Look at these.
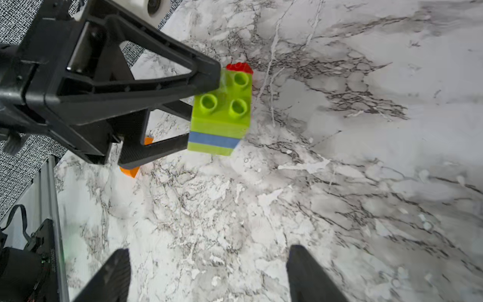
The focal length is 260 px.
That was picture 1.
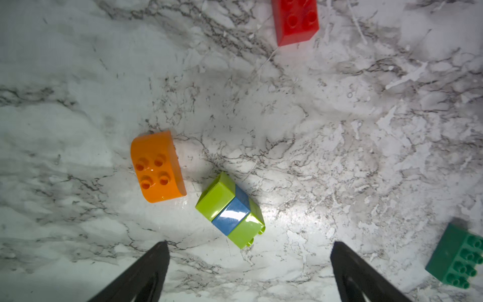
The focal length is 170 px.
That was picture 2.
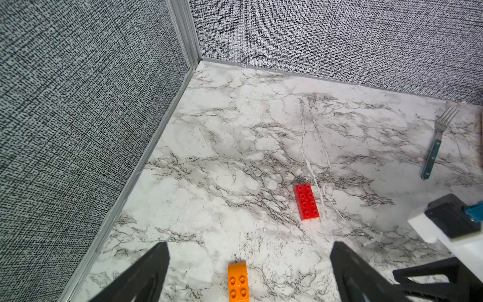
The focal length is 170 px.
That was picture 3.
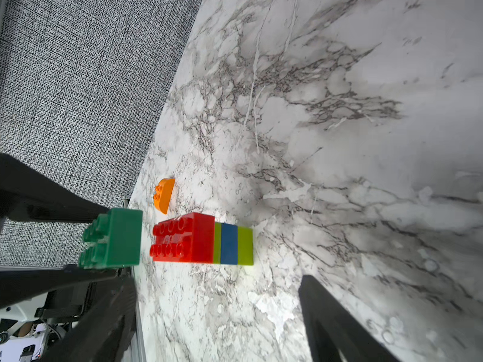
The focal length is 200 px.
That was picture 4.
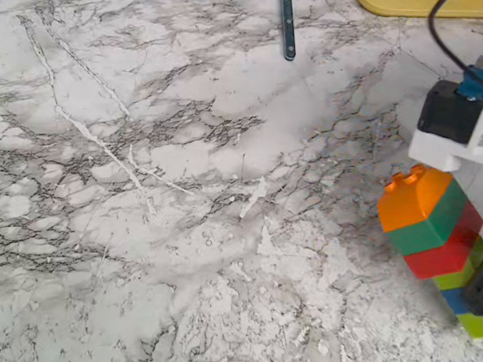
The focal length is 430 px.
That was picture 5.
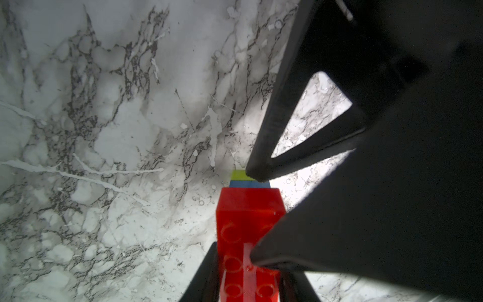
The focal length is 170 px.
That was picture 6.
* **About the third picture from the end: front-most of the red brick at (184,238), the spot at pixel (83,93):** red brick at (184,238)
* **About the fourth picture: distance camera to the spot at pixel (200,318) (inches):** 9.0
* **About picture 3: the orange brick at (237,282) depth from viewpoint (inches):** 10.7
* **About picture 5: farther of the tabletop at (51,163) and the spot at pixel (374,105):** spot at pixel (374,105)
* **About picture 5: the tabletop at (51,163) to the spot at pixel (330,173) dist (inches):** 10.0
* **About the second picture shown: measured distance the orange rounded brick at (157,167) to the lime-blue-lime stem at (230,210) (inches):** 2.9
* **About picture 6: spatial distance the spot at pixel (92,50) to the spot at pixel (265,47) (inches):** 4.6
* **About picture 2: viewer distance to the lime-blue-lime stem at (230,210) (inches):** 5.6
